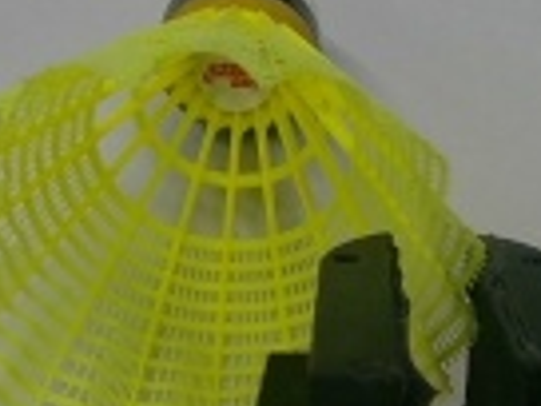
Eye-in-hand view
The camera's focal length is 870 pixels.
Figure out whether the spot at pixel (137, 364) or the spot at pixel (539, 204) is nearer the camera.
The spot at pixel (137, 364).
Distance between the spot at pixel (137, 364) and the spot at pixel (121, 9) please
8.7 centimetres.
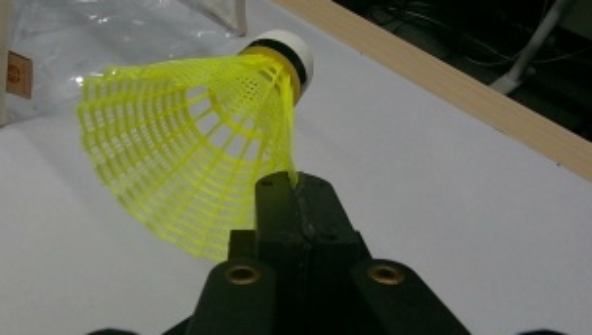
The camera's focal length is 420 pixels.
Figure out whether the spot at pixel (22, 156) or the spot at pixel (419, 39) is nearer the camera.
The spot at pixel (22, 156).
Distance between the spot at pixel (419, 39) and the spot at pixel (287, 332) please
175.5 centimetres.
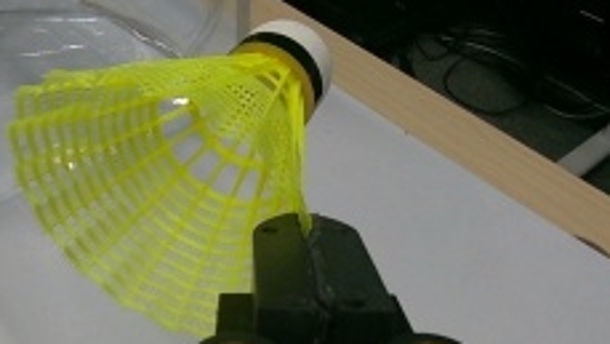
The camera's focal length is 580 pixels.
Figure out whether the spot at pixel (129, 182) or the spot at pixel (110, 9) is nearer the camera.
The spot at pixel (129, 182).
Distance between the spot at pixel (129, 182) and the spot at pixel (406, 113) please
35.9 centimetres.
